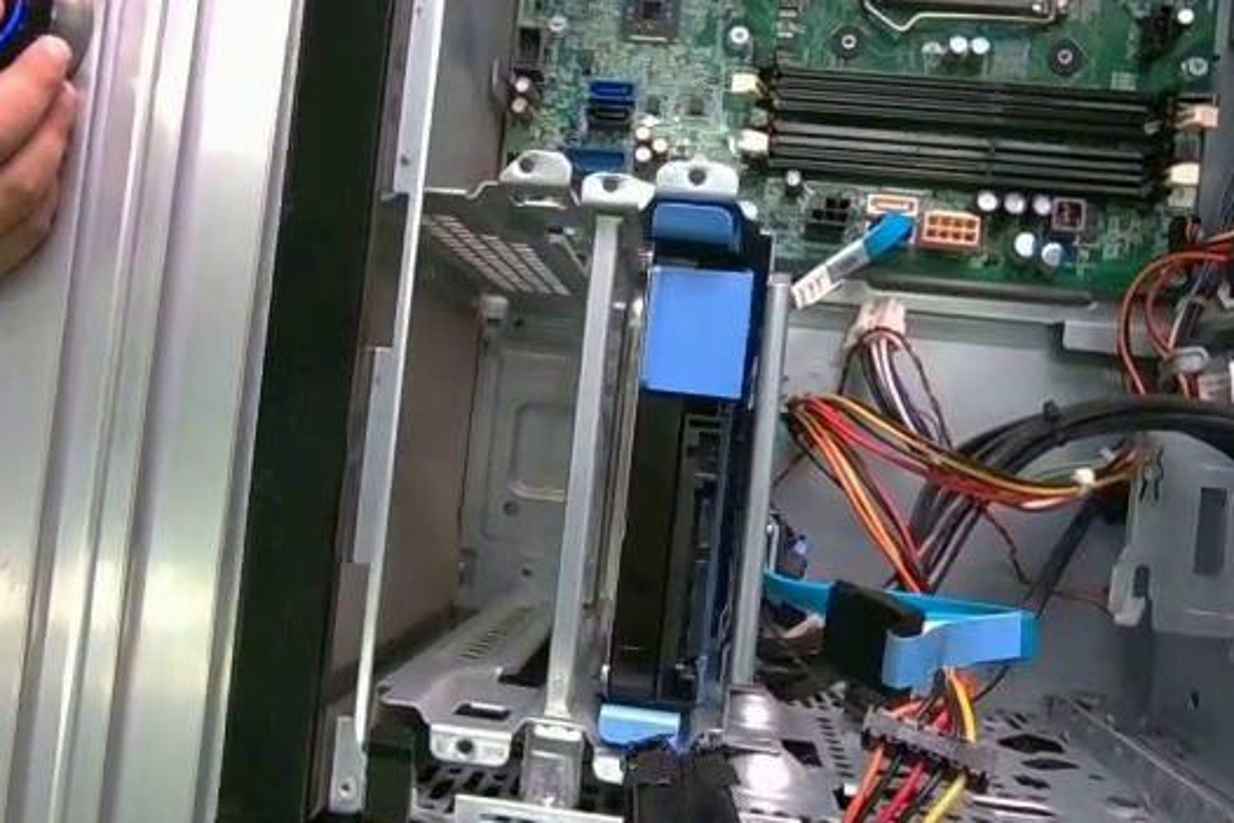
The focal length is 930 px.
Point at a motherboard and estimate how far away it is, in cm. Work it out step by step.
Location: (960, 38)
Endpoints: (521, 21), (1209, 75)
Apparent span = √((1209 − 521)² + (75 − 21)²) = 690 px
Actual span ≈ 24.1 cm
Depth = focal length × actual span ÷ apparent span = 930 × 24.1 ÷ 690 = 32.5 cm
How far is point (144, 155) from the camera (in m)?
0.373
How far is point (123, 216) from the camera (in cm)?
37.3
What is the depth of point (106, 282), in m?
0.373
